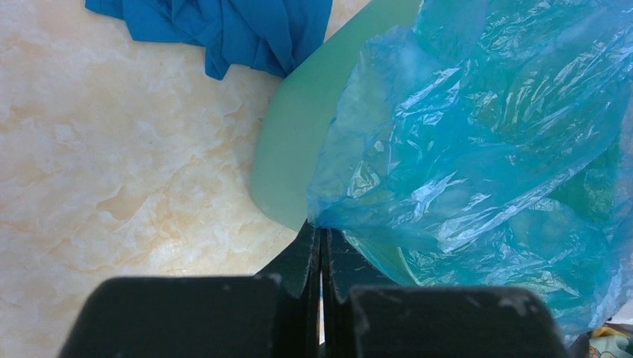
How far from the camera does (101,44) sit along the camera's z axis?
11.87 inches

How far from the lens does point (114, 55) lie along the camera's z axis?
0.31 m

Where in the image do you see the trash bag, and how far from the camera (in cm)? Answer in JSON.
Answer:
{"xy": [463, 142], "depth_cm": 16.0}

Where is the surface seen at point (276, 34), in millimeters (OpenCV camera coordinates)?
(-47, -149, 331)

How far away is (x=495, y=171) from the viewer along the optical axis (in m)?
0.16

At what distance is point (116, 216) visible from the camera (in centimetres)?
30.7

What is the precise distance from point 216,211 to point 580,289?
0.32 metres

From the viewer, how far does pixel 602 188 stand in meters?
0.20

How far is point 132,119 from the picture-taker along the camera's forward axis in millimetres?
314

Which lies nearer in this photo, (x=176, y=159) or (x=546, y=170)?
(x=546, y=170)

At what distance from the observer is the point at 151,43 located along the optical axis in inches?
12.66

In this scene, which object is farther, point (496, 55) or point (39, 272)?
point (39, 272)

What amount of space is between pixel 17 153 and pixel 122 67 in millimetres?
115

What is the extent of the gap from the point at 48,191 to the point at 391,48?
1.026 ft

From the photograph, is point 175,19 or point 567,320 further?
point 175,19

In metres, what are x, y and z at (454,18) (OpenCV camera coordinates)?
(0.065, -0.079, 0.158)

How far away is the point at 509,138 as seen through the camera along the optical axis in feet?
0.56

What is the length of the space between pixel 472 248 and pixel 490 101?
0.249 feet
